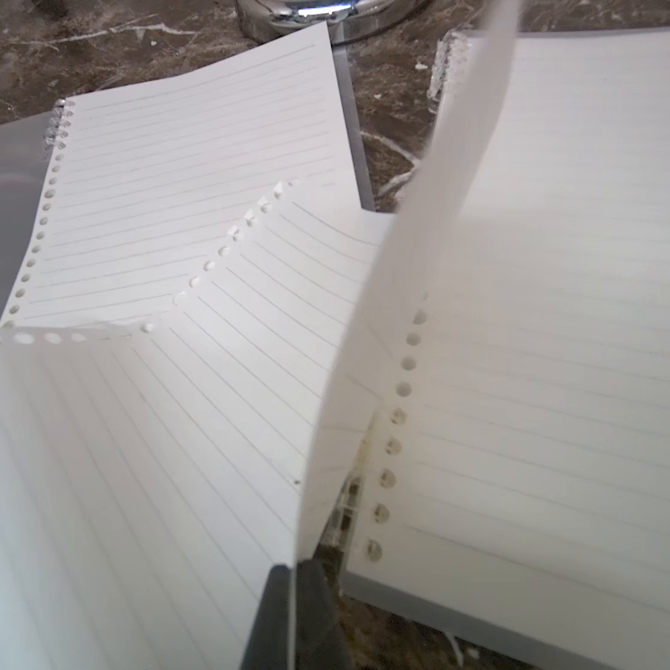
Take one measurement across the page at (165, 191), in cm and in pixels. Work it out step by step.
True span ≈ 18.3 cm
Endpoints: (31, 231), (347, 138)
Span in pixels = √((347 − 31)² + (231 − 138)²) = 329 px
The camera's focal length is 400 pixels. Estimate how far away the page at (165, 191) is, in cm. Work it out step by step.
Depth = focal length × true span / span in pixels = 400 × 18.3 / 329 = 22.2 cm
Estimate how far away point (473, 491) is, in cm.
12.5
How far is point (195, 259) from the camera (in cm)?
18.9
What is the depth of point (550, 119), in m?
0.185
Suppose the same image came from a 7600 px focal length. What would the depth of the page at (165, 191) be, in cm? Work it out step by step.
Depth = focal length × true span / span in pixels = 7600 × 18.3 / 329 = 422.7 cm
